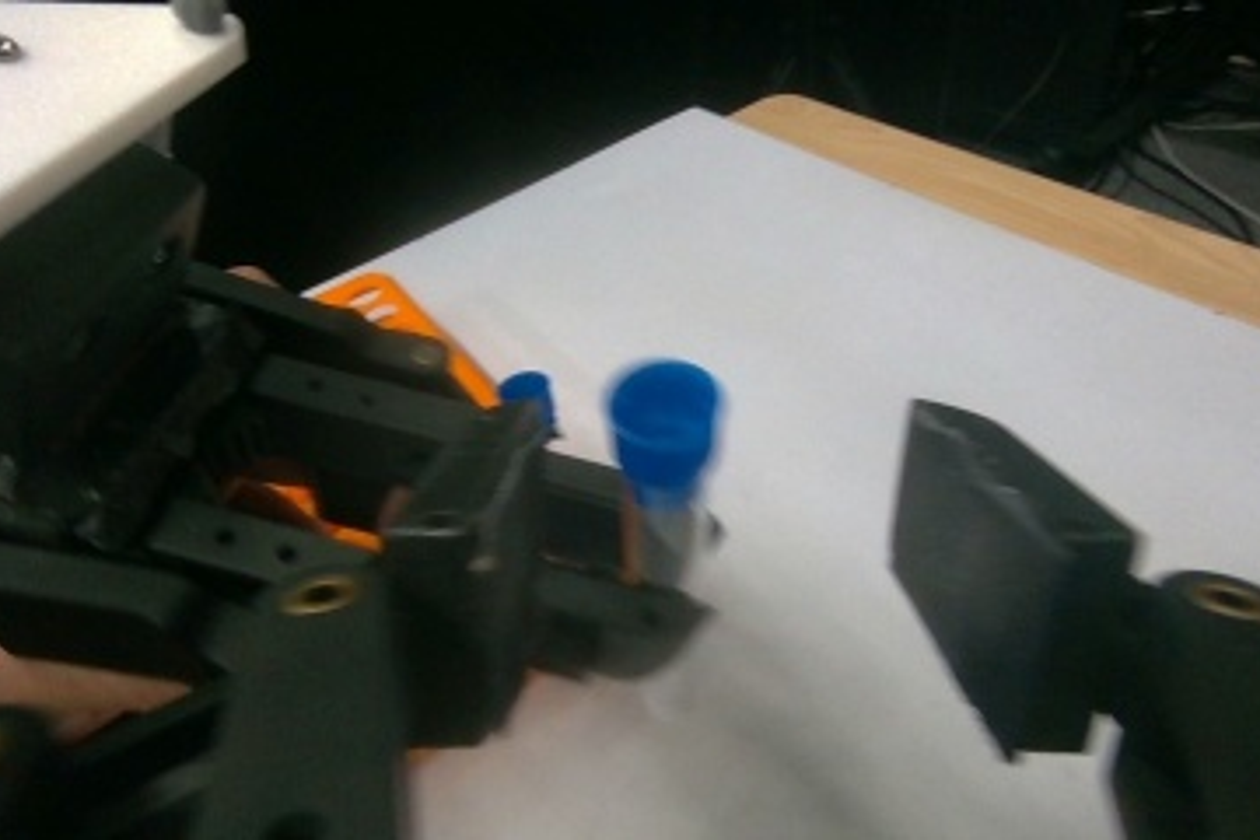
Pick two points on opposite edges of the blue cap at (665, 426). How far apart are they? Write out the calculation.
True size ~ 2.0 cm
Opposite edges: (665, 362), (665, 502)
Size in pixels = 502 - 362 = 140 px
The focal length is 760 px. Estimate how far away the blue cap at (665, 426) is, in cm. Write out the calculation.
Distance from the camera = focal length * true size / size in pixels = 760 * 2.0 / 140 = 10.9 cm
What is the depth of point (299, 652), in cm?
6.3
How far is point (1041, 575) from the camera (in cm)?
6.9
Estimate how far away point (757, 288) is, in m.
0.43
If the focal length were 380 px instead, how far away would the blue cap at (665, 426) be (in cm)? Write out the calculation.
Distance from the camera = focal length * true size / size in pixels = 380 * 2.0 / 140 = 5.4 cm
